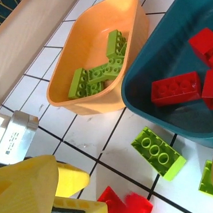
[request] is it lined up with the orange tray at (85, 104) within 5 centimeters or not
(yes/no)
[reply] no
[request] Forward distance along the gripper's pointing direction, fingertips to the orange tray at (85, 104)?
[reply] 21.9 centimeters
